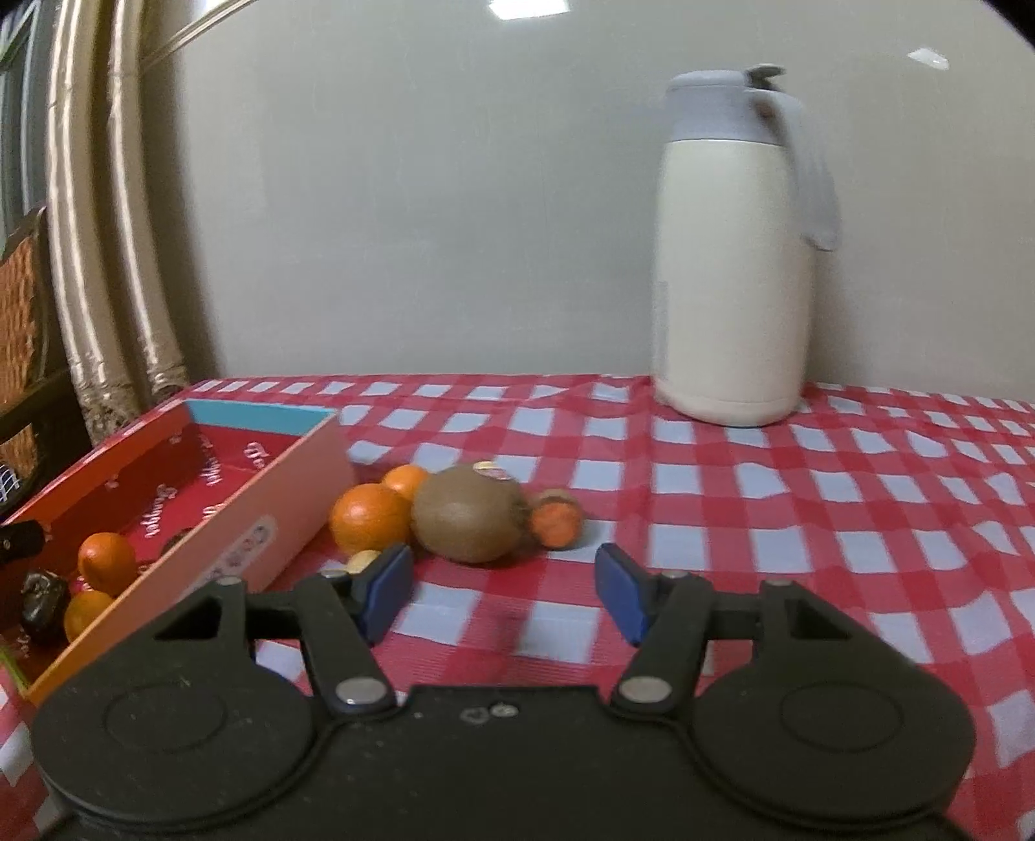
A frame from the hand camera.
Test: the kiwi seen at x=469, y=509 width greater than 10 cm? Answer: Nope
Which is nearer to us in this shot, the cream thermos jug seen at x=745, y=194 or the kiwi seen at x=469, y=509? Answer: kiwi
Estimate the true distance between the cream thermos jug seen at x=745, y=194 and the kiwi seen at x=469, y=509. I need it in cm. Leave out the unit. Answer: 26.2
